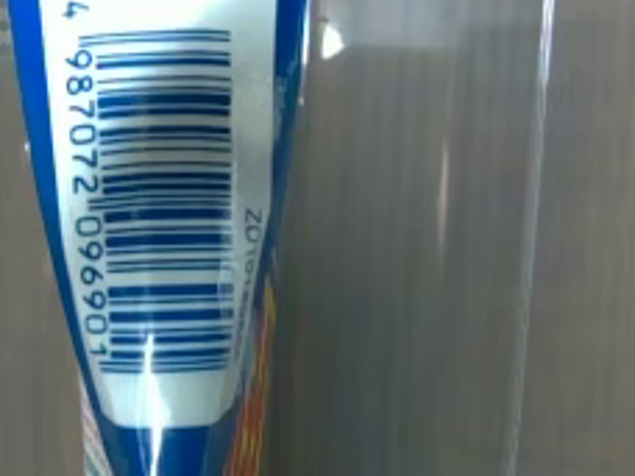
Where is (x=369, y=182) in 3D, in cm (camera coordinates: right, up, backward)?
(1.1, 1.3, -21.9)

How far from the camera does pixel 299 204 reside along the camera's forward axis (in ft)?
0.685

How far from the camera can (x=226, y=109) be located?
0.077 meters

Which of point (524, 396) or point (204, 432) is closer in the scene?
point (204, 432)

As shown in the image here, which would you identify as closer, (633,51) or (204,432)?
(204,432)

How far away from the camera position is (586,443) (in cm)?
26.8

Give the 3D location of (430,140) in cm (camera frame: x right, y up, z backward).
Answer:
(2.6, 2.3, -22.7)

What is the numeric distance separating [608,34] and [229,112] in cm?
20.0

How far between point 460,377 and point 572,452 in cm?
4.9

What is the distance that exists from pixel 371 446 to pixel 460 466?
0.030 metres

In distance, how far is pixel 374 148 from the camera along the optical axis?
0.219 meters

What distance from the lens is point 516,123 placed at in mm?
241

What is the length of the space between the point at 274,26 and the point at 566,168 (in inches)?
7.35

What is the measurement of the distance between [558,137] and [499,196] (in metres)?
0.024

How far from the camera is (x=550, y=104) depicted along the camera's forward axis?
24.6cm

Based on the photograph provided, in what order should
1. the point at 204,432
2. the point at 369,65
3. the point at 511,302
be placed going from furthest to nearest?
1. the point at 511,302
2. the point at 369,65
3. the point at 204,432

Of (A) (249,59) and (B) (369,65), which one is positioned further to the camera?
(B) (369,65)

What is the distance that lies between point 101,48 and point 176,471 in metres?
0.037

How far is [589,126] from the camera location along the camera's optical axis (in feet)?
0.836

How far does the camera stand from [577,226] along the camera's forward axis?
0.842 feet

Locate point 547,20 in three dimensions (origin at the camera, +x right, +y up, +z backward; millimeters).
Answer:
(56, 54, -243)

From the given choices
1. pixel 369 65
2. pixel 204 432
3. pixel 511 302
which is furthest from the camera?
pixel 511 302

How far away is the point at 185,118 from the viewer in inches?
3.01
